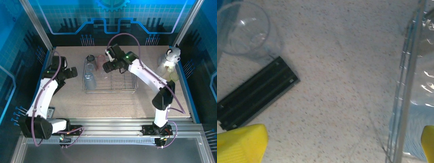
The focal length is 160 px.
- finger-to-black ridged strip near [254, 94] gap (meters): 0.237
